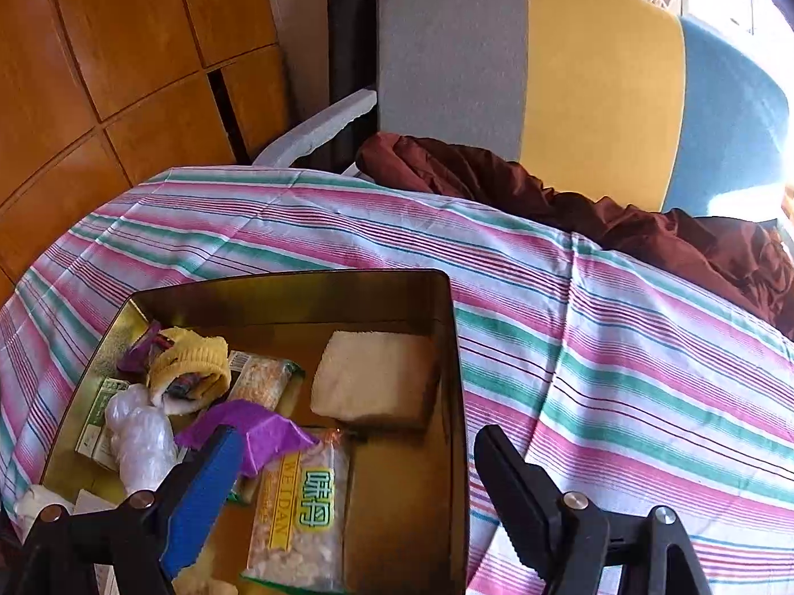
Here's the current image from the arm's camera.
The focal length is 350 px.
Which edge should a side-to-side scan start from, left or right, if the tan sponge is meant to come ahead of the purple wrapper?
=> right
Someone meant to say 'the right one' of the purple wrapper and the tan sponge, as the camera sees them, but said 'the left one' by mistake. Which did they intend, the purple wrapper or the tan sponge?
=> the tan sponge
